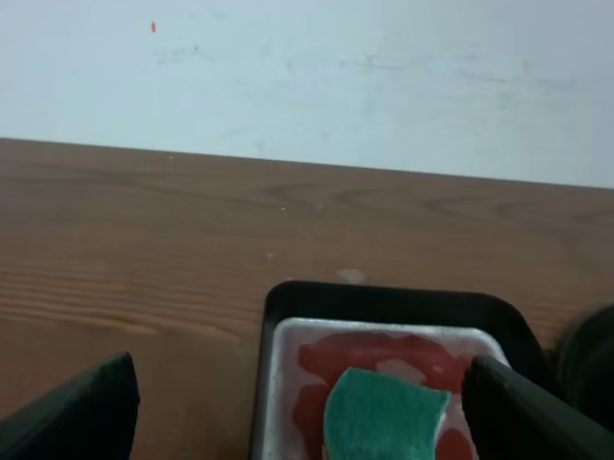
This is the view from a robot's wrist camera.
**Please estimate how far the small metal tray @ <409, 334> lies ahead of the gripper tips along its pointing axis.
Options: 8.8 cm | 12.8 cm | 18.4 cm | 6.1 cm**
18.4 cm

**pointing at the green sponge @ <383, 412>: required horizontal and vertical move
Options: left 4.7 cm, up 12.9 cm | right 4.7 cm, up 12.9 cm | left 4.7 cm, down 12.9 cm | right 4.7 cm, down 12.9 cm**
right 4.7 cm, down 12.9 cm

**To get my fingers lined up with the small metal tray @ <409, 334>, which way and how far do I move sideways?
Options: left 8.3 cm | right 8.3 cm**
right 8.3 cm

**camera to the green sponge @ <383, 412> distance pls
Options: 24.1 cm | 14.0 cm | 41.3 cm**
24.1 cm

